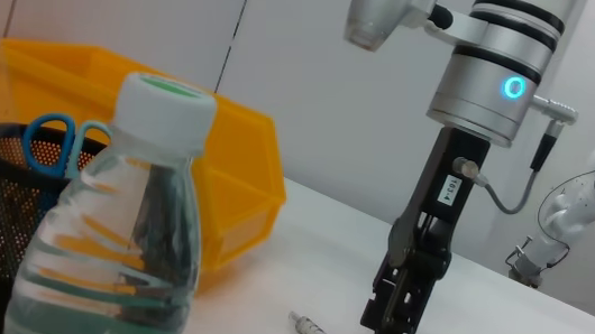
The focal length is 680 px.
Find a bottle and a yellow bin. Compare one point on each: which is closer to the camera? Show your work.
Bottle: pixel (106, 281), depth ≈ 21.4 cm
Yellow bin: pixel (73, 80), depth ≈ 46.5 cm
Compare the depths: 21.4 < 46.5
Closer: bottle
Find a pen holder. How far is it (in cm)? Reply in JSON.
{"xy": [6, 197], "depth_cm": 32.6}
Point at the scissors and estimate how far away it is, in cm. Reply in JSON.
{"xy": [73, 141], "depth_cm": 38.4}
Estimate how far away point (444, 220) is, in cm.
43.0
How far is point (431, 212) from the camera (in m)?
0.430
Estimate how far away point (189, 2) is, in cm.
78.1
